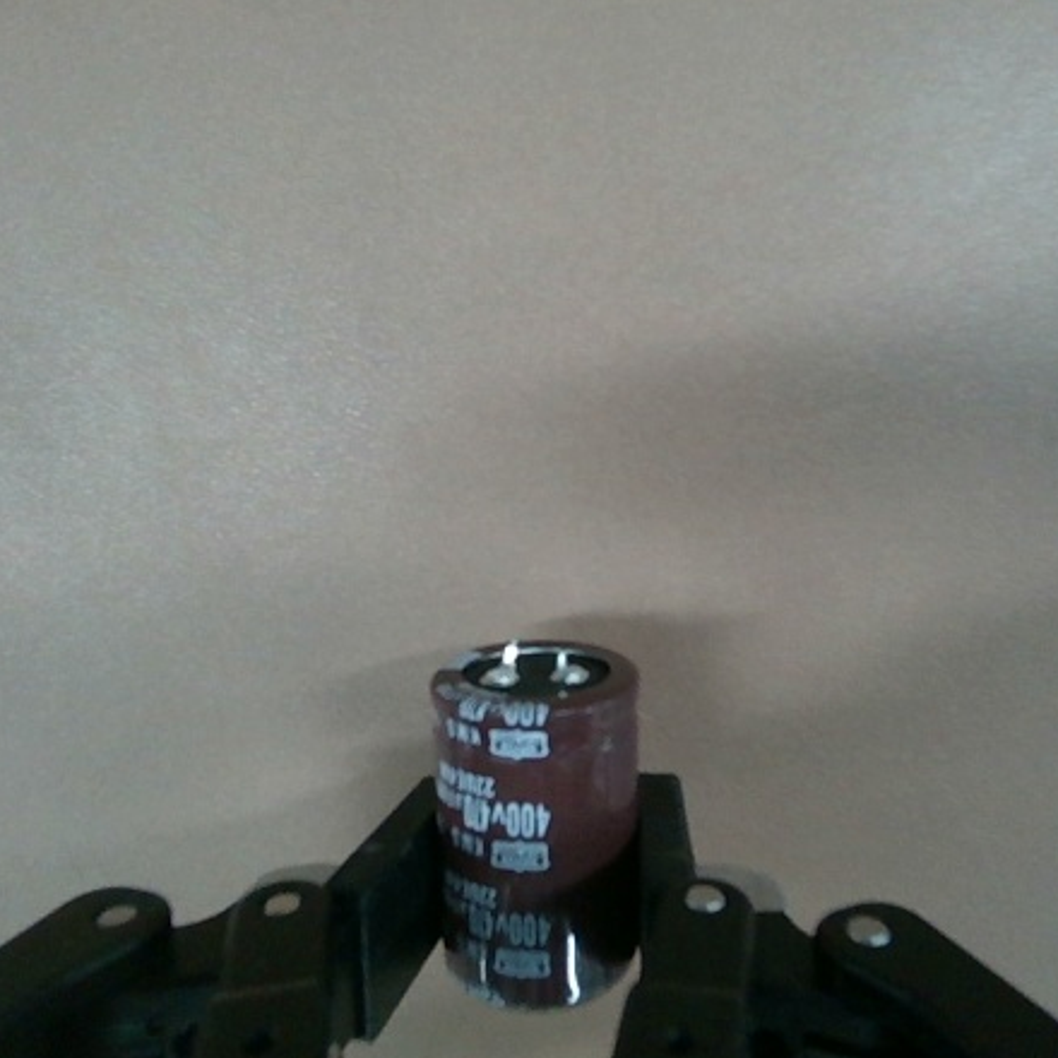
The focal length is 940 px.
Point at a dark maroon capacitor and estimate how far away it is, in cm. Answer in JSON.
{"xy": [532, 799], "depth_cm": 12.1}
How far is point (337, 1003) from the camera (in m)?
0.09
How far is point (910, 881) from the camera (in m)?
0.18
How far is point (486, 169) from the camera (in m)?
0.16
